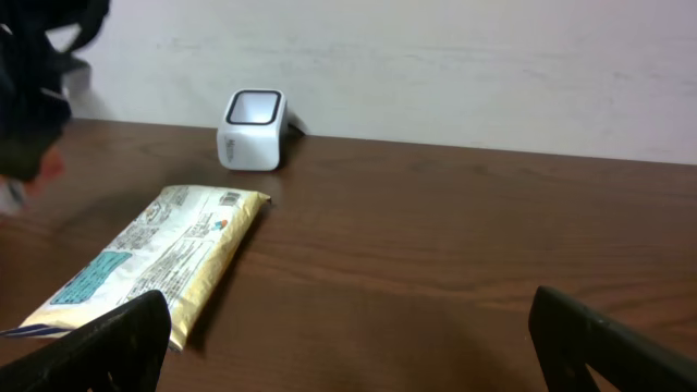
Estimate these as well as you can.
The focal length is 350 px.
Among the packet seen at (153, 261) and the scanner seen at (254, 129), the end effector's fingertips are closer to the packet.
